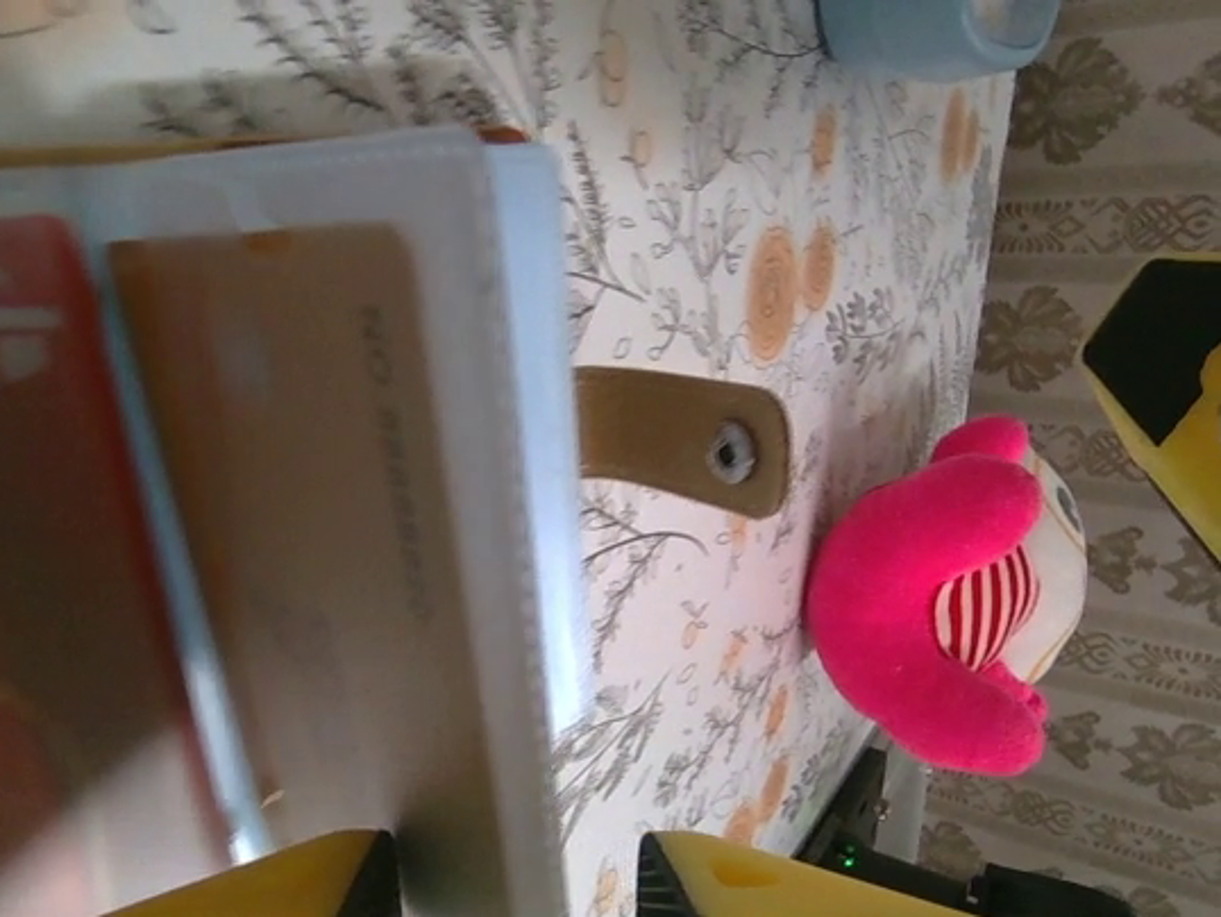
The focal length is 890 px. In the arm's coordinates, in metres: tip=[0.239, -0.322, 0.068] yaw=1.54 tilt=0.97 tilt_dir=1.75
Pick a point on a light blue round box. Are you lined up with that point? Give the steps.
Light blue round box: pixel (908, 39)
Where the gripper would land, going straight down: (310, 779)
Error right in the picture ≈ 0.216 m
Error up in the picture ≈ 0.124 m
Picture right, in the arm's axes = (cos(yaw), sin(yaw)) = (cos(1.54), sin(1.54)) = (0.031, 1.000)
Picture up, in the arm's axes = (-sin(yaw), cos(yaw)) = (-1.000, 0.031)
Move = error right × picture right + error up × picture up = 0.216 × (0.031, 1.000) + 0.124 × (-1.000, 0.031) = (-0.117, 0.220) m
Target = tip + move = (0.239, -0.322) + (-0.117, 0.220) = (0.122, -0.102) m
Length of the move = √((-0.117)² + 0.220²) = 0.249 m
Lined up (within 0.02 m)? 0.249 ≥ 0.02, so no
